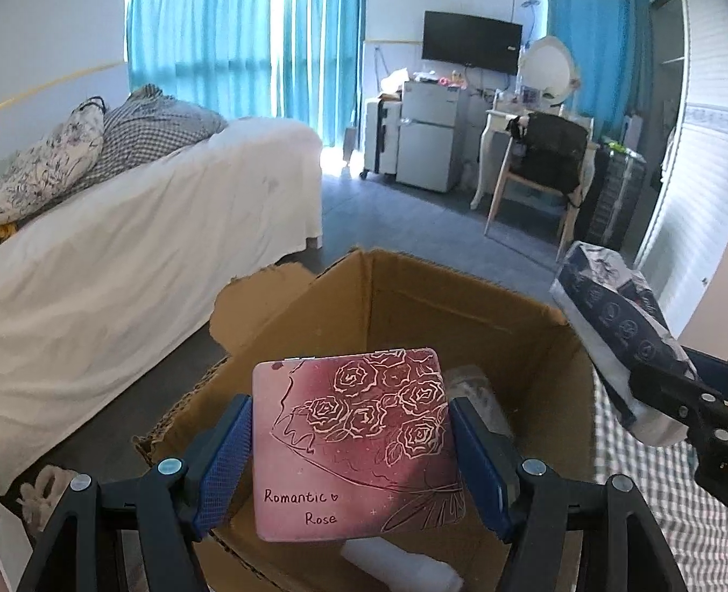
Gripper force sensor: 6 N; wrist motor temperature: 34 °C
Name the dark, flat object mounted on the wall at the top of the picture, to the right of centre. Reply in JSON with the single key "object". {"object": "television"}
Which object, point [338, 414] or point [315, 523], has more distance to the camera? Point [338, 414]
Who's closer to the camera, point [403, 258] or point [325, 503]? Point [325, 503]
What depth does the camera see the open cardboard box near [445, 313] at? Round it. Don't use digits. Thirty-three centimetres
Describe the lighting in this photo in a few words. Daylight from behind the curtains
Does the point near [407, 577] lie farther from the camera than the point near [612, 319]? Yes
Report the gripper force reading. 6 N
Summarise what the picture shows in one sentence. A gripper holds a pink case decorated with roses over an open cardboard box in a bedroom with a bed, blue curtains and a small fridge.
